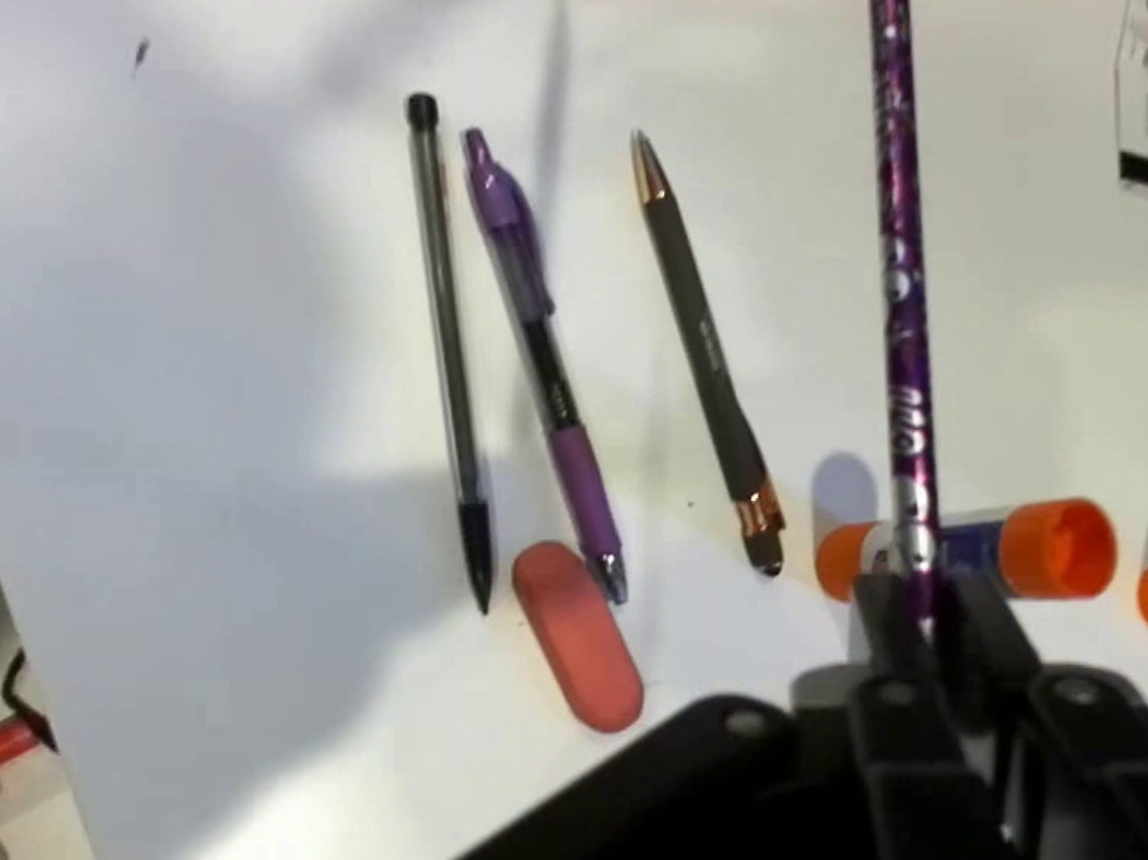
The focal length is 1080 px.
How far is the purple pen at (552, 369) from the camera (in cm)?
31.1
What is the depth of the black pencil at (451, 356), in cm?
30.3
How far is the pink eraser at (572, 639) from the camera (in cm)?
30.1
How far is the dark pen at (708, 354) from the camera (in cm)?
34.2
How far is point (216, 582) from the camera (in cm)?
27.3
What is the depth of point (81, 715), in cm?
25.6
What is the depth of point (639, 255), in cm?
34.0
